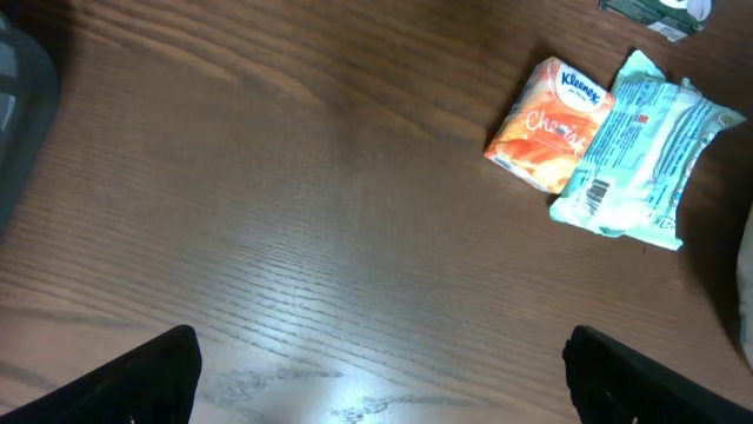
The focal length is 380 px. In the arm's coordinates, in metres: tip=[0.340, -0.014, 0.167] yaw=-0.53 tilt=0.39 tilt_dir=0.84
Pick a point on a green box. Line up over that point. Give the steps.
Green box: at (675, 18)
Spot straight below the gripper: (356, 243)
Error right in the image: about 0.209 m
Error up in the image: about 0.152 m
Image right, in the arm's axes = (cos(yaw), sin(yaw)) = (cos(-0.53), sin(-0.53)) = (0.863, -0.506)
Image up, in the arm's axes = (-sin(yaw), cos(yaw)) = (0.506, 0.863)
Move = error right * image right + error up * image up = 0.209 * (0.863, -0.506) + 0.152 * (0.506, 0.863) = (0.257, 0.025) m
Target = tip + move = (0.340, -0.014) + (0.257, 0.025) = (0.597, 0.011) m
Distance to move = sqrt(0.257^2 + 0.025^2) = 0.258 m
Lined up to begin with (within 0.02 m)? 0.258 >= 0.02, so no
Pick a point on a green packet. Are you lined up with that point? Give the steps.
Green packet: at (618, 200)
Spot straight below the gripper: (356, 243)
Error right in the image: about 0.171 m
Error up in the image: about 0.032 m
Image right, in the arm's axes = (cos(yaw), sin(yaw)) = (cos(-0.53), sin(-0.53)) = (0.863, -0.506)
Image up, in the arm's axes = (-sin(yaw), cos(yaw)) = (0.506, 0.863)
Move = error right * image right + error up * image up = 0.171 * (0.863, -0.506) + 0.032 * (0.506, 0.863) = (0.164, -0.059) m
Target = tip + move = (0.340, -0.014) + (0.164, -0.059) = (0.504, -0.073) m
Distance to move = sqrt(0.164^2 + (-0.059)^2) = 0.174 m
Lined up (within 0.02 m)? 0.174 >= 0.02, so no
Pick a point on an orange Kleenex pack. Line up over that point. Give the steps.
Orange Kleenex pack: at (560, 111)
Spot straight below the gripper: (356, 243)
Error right in the image: about 0.128 m
Error up in the image: about 0.089 m
Image right, in the arm's axes = (cos(yaw), sin(yaw)) = (cos(-0.53), sin(-0.53)) = (0.863, -0.506)
Image up, in the arm's axes = (-sin(yaw), cos(yaw)) = (0.506, 0.863)
Move = error right * image right + error up * image up = 0.128 * (0.863, -0.506) + 0.089 * (0.506, 0.863) = (0.155, 0.012) m
Target = tip + move = (0.340, -0.014) + (0.155, 0.012) = (0.495, -0.002) m
Distance to move = sqrt(0.155^2 + 0.012^2) = 0.155 m
Lined up to begin with (within 0.02 m)? 0.155 >= 0.02, so no
